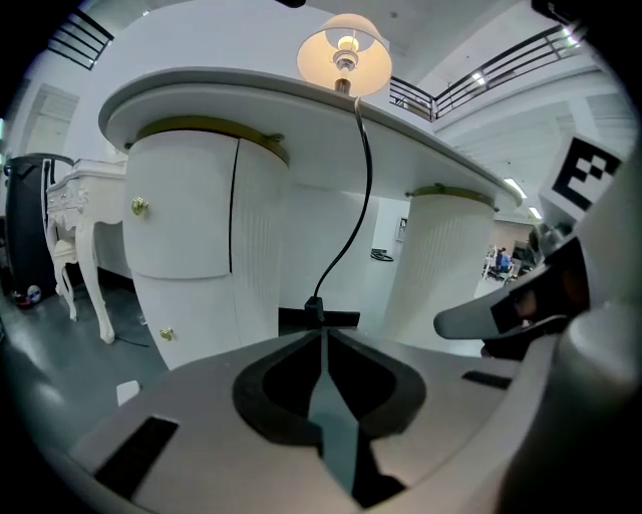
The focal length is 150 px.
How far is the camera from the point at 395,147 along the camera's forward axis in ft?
0.706

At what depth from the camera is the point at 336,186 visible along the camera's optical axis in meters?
0.604

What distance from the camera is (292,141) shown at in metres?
0.253

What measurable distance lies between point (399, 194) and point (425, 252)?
260mm

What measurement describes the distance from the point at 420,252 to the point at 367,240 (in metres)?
0.378

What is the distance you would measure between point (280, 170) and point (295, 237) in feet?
1.401

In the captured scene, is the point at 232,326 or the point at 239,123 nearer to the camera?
the point at 239,123

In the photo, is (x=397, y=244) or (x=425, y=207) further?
(x=397, y=244)

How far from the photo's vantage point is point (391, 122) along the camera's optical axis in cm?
17.2

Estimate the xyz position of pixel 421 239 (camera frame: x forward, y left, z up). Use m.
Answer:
(0.396, -0.291, 0.048)

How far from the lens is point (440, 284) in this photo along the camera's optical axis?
346 millimetres

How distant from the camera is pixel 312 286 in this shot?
791mm

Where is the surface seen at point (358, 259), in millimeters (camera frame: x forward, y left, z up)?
(785, -192, -20)

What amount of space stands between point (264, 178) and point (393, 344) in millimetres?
311

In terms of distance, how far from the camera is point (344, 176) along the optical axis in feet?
1.459

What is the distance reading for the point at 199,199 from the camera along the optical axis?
0.180 meters

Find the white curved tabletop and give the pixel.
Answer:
(202,85)

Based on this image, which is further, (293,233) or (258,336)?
(293,233)
